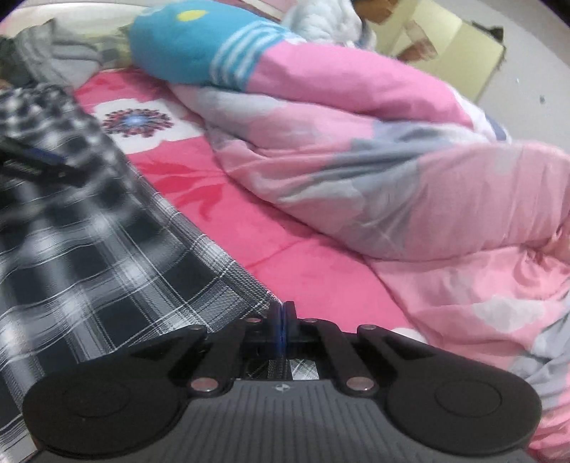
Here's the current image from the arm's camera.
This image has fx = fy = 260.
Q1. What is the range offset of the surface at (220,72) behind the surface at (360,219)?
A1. 6.8cm

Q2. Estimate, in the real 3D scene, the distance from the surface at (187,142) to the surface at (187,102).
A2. 12.4cm

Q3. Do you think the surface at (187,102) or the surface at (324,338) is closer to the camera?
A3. the surface at (324,338)

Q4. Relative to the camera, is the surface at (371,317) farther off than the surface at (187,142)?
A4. no

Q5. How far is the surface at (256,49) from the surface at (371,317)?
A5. 40.8cm

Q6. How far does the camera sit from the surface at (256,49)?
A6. 33.1cm

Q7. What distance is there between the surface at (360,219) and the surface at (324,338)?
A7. 22.1cm

